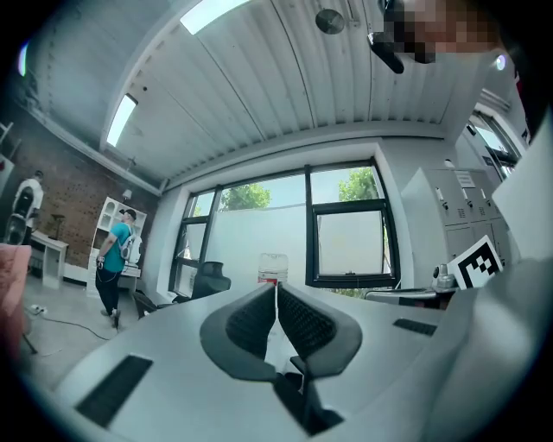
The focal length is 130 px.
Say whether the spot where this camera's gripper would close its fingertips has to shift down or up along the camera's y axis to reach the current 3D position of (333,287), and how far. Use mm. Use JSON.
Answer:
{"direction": "down", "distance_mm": 687}

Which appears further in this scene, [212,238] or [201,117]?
[212,238]

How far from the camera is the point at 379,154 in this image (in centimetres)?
139.1

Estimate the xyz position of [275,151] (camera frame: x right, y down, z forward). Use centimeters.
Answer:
(-2.4, -109.2, 191.4)

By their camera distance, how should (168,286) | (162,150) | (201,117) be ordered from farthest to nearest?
(168,286), (162,150), (201,117)

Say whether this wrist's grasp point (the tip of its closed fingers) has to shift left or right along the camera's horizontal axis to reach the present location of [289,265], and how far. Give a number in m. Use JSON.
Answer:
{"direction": "right", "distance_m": 0.167}

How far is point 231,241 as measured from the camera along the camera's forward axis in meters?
2.169

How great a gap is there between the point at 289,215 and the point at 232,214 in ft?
3.562

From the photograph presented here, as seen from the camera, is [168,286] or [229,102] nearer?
[229,102]

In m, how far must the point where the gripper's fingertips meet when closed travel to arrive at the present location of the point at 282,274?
0.994

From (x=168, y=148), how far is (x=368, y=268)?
3.966m

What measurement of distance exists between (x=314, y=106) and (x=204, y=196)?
2.997m

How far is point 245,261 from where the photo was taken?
1.948m

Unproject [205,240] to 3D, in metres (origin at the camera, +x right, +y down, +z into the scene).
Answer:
(-1.345, 0.373, 2.266)

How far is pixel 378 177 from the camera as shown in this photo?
1.495m

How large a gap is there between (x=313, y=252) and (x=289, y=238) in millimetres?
431

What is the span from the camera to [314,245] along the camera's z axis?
1.536m

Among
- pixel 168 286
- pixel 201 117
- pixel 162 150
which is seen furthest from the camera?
pixel 168 286

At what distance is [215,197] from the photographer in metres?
2.564

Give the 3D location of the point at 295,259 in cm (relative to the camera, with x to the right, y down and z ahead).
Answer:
(24.2, 51.4, 167.6)

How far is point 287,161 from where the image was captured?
196.8 cm

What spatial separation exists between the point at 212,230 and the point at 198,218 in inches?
25.20

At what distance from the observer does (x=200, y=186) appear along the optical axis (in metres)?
2.838

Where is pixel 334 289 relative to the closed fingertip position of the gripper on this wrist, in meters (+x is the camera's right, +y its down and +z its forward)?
(0.647, 0.727, 1.192)

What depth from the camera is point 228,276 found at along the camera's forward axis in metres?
1.979

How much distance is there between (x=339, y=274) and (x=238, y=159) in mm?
2360

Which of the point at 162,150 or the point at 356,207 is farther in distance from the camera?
the point at 162,150
